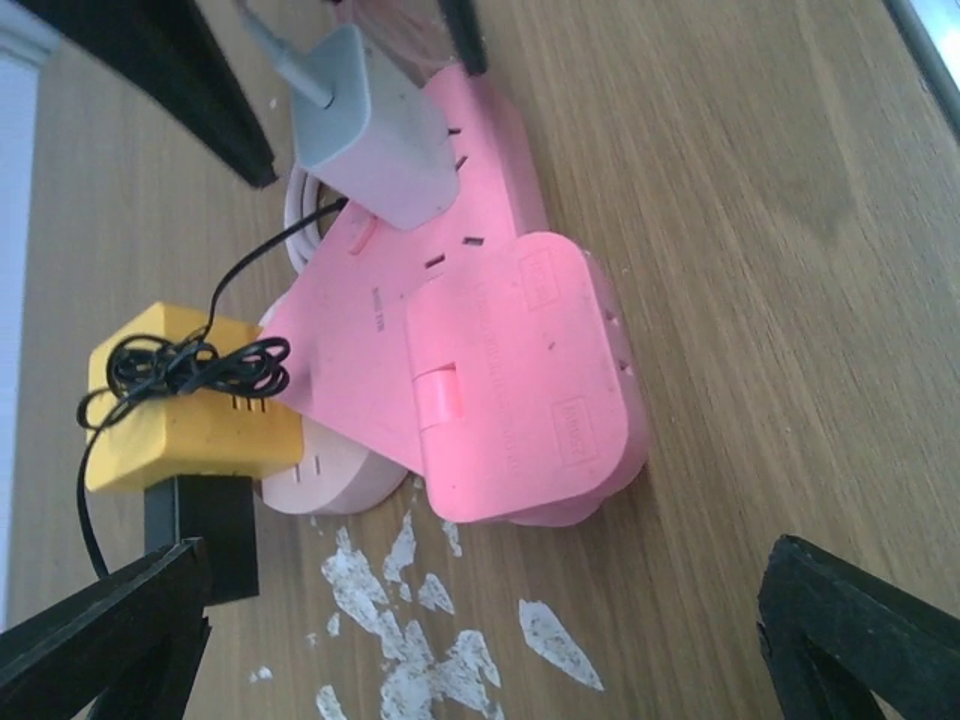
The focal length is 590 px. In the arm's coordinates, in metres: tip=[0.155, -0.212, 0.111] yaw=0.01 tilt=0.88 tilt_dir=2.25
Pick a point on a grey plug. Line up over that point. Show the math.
Grey plug: pixel (375, 135)
Where the gripper would land: (690, 532)
Error right in the picture ≈ -0.043 m
Error up in the picture ≈ 0.103 m
Picture right, in the arm's axes = (cos(yaw), sin(yaw)) = (cos(0.01), sin(0.01)) = (1.000, 0.010)
Picture up, in the arm's axes = (-sin(yaw), cos(yaw)) = (-0.010, 1.000)
Move = error right × picture right + error up × picture up = -0.043 × (1.000, 0.010) + 0.103 × (-0.010, 1.000) = (-0.044, 0.103) m
New position = tip + move = (0.155, -0.212) + (-0.044, 0.103) = (0.111, -0.109) m
Length of the move = √((-0.044)² + 0.103²) = 0.112 m
Lined up to begin with (within 0.02 m)? 0.112 ≥ 0.02, so no
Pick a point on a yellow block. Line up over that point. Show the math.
Yellow block: pixel (179, 426)
Where the gripper would land: (690, 532)
Error right in the picture ≈ -0.143 m
Error up in the picture ≈ 0.035 m
Picture right, in the arm's axes = (cos(yaw), sin(yaw)) = (cos(0.01), sin(0.01)) = (1.000, 0.010)
Picture up, in the arm's axes = (-sin(yaw), cos(yaw)) = (-0.010, 1.000)
Move = error right × picture right + error up × picture up = -0.143 × (1.000, 0.010) + 0.035 × (-0.010, 1.000) = (-0.143, 0.034) m
New position = tip + move = (0.155, -0.212) + (-0.143, 0.034) = (0.012, -0.178) m
Length of the move = √((-0.143)² + 0.034²) = 0.147 m
Lined up to begin with (within 0.02 m)? 0.147 ≥ 0.02, so no
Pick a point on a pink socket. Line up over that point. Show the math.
Pink socket: pixel (510, 374)
Where the gripper would land: (690, 532)
Error right in the picture ≈ -0.017 m
Error up in the picture ≈ 0.040 m
Picture right, in the arm's axes = (cos(yaw), sin(yaw)) = (cos(0.01), sin(0.01)) = (1.000, 0.010)
Picture up, in the arm's axes = (-sin(yaw), cos(yaw)) = (-0.010, 1.000)
Move = error right × picture right + error up × picture up = -0.017 × (1.000, 0.010) + 0.040 × (-0.010, 1.000) = (-0.017, 0.040) m
New position = tip + move = (0.155, -0.212) + (-0.017, 0.040) = (0.138, -0.172) m
Length of the move = √((-0.017)² + 0.040²) = 0.043 m
Lined up to begin with (within 0.02 m)? 0.043 ≥ 0.02, so no
